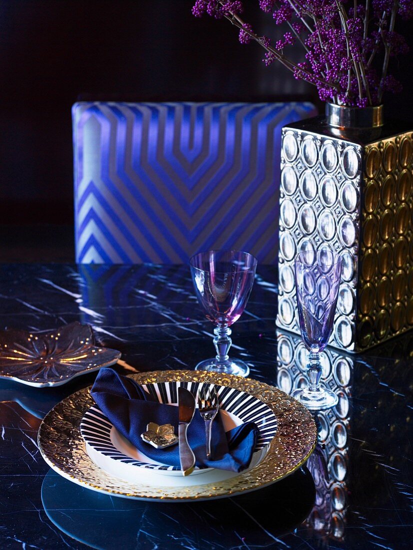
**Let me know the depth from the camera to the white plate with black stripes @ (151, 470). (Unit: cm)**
131.6 cm

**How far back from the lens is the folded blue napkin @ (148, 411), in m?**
1.415 m

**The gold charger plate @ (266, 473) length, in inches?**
12.5 in

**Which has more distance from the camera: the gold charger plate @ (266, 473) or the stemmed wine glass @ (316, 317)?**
the stemmed wine glass

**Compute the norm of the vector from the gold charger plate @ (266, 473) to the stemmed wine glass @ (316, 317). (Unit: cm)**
29.7 cm

